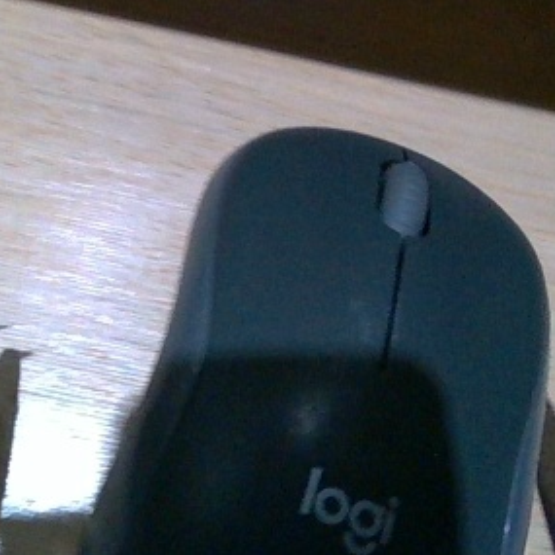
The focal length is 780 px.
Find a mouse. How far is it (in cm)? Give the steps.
Pixel: (349, 369)
Opposite edges: (156, 368), (541, 412)
Size in pixels = √((541 − 156)² + (412 − 368)²) = 388 px
True size ≈ 5.0 cm
Distance from the camera = focal length × true size / size in pixels = 780 × 5.0 / 388 = 10.1 cm
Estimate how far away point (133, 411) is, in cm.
12.0
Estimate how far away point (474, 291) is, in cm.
10.5
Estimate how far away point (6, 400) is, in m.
0.118
